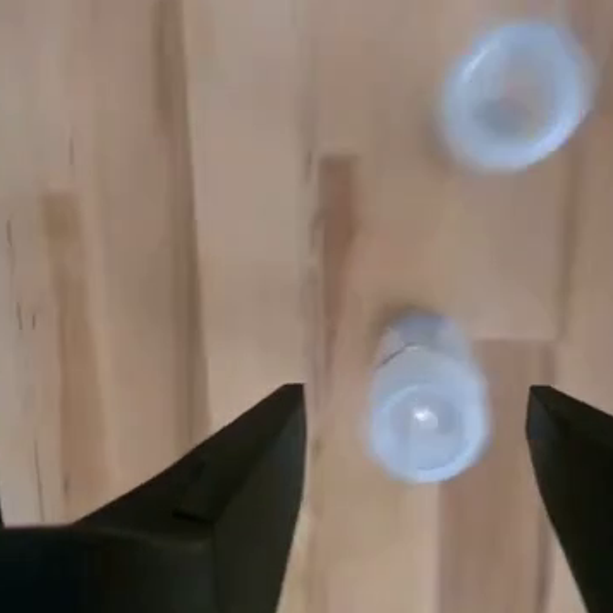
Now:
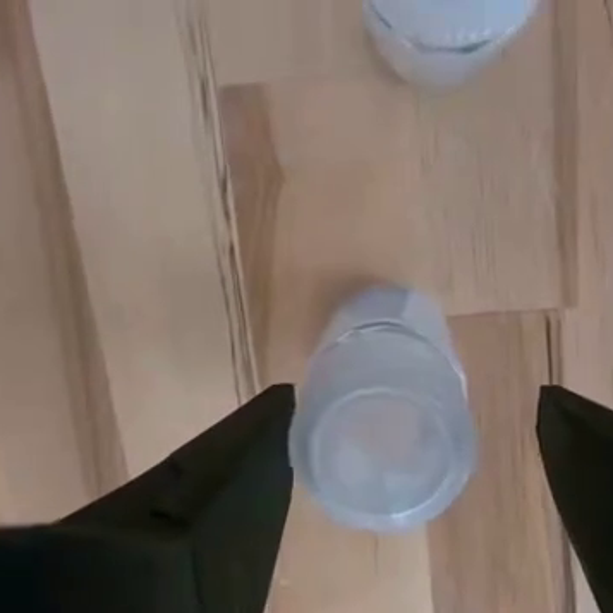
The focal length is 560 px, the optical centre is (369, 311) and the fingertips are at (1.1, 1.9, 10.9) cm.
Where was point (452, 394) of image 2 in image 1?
[471, 395]
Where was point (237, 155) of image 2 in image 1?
[327, 209]
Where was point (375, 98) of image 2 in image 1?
[433, 175]
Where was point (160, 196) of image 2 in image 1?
[265, 231]
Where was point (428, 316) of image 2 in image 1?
[457, 339]
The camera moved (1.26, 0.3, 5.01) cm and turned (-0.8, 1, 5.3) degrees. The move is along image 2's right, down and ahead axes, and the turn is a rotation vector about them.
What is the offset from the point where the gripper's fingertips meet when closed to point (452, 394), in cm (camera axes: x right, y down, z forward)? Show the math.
Match in image 1: (471, 395)
Lens distortion: small, but the parallax is too slight for a reliable depth
Estimated depth ~ 9.6 cm
Right of the camera = (x - centre x) * depth / focal length = (452 - 369) * 9.6 / 560 = 1.4 cm
Down from the camera = (y - centre y) * depth / focal length = (394 - 311) * 9.6 / 560 = 1.4 cm
From the fingertips = (right, down, depth) - fingertips = (1.4, 1.4, 9.6) - (1.1, 1.9, 10.9) = (0.3, -0.5, -1.3) cm
Would closing now pinch that exact spot? yes
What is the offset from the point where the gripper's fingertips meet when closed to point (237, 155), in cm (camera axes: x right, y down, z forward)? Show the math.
Match in image 1: (327, 209)
Lens distortion: small
Corrected for the turn = (327, 209) rotated by (0.8, -1, -5.3) degrees = (307, 206)
Disparity in x = 307 - 237 = 70 px
Pixels from centre = 307 - 369 = -62 px
Depth = (focal length * move right - pixels from centre * move ahead) / disparity = (560 * 1.26 - (-62) * 5.01) / 70 = (705.6 - (-310.62)) / 70 = 1016.22 / 70 = 14.5 cm
Right of the camera = (x - centre x) * depth / focal length = (237 - 369) * 14.5 / 560 = -3.4 cm
Down from the camera = (y - centre y) * depth / focal length = (155 - 311) * 14.5 / 560 = -4.0 cm
From the fingertips = (right, down, depth) - fingertips = (-3.4, -4.0, 14.5) - (1.1, 1.9, 10.9) = (-4.5, -5.9, 3.6) cm
Would closing now pinch that exact spot? no
